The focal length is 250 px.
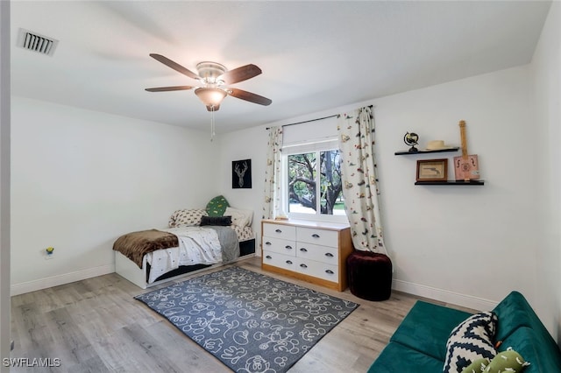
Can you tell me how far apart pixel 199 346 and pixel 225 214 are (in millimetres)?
3025

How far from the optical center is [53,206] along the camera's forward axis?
3.37 m

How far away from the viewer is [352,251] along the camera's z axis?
11.1 ft

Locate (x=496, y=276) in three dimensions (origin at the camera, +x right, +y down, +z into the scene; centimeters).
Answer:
(220, 91, 253)

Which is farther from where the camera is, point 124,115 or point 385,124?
point 124,115

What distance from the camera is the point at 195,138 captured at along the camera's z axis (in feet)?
16.3

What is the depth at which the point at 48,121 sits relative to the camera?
3334 millimetres

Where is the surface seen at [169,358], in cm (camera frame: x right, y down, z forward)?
(-86, 134, 193)

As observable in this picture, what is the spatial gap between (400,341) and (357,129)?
8.37ft

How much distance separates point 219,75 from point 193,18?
0.65m

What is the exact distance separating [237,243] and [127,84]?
2795mm

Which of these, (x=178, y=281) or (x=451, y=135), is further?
(x=178, y=281)

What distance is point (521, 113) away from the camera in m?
2.40

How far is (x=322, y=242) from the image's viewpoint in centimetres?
330

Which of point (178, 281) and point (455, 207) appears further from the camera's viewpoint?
point (178, 281)

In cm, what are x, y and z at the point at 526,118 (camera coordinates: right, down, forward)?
(236, -65, 238)

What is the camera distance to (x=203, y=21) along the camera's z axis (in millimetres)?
1727

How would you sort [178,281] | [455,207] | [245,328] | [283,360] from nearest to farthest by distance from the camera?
1. [283,360]
2. [245,328]
3. [455,207]
4. [178,281]

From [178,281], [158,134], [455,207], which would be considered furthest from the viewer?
[158,134]

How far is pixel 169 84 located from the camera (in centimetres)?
273

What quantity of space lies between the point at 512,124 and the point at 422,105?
0.85 metres

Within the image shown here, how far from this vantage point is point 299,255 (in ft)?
11.6

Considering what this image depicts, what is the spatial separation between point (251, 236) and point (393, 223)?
2502 mm
